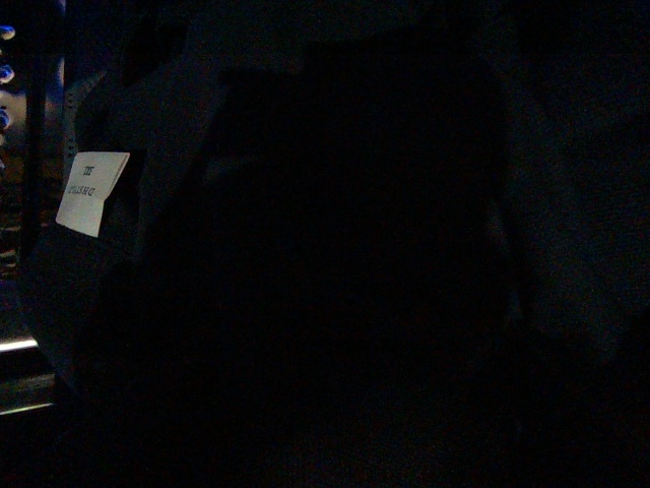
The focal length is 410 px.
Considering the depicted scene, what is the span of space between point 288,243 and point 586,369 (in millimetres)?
68

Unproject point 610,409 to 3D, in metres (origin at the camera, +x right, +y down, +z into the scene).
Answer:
(0.049, 0.027, 0.069)

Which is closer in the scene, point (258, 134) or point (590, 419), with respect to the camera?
point (590, 419)

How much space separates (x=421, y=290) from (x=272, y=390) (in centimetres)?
4.0

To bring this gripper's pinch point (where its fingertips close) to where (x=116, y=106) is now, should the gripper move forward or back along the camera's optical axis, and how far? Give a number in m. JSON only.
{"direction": "forward", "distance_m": 0.044}

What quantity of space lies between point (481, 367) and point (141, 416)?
68mm

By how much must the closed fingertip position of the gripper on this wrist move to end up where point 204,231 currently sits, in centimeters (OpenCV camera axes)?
(-4.1, -2.3, 0.0)

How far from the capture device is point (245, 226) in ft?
0.327

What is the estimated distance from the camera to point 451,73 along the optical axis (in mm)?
106

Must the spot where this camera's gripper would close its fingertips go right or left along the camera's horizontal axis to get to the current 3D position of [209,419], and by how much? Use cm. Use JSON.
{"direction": "left", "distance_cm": 3.4}

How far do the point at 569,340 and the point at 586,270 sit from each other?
16 millimetres

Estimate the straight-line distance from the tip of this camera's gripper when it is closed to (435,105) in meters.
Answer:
0.058

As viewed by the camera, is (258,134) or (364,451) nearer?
(364,451)

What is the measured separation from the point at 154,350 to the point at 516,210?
0.095 meters

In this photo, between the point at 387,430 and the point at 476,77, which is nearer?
the point at 387,430

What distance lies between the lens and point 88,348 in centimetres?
10.6

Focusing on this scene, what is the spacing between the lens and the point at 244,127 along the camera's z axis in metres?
0.106

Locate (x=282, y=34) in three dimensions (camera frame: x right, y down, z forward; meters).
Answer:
(-0.012, -0.060, 0.113)

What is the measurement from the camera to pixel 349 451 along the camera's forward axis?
3.16 inches

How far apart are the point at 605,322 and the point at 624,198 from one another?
0.028 m

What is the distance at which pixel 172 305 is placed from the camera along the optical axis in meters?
0.103

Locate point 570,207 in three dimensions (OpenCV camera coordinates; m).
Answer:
(0.057, -0.010, 0.094)

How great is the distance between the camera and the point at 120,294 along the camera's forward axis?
110 mm

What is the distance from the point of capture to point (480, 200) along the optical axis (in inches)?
3.80

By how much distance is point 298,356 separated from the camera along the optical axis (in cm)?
8.9
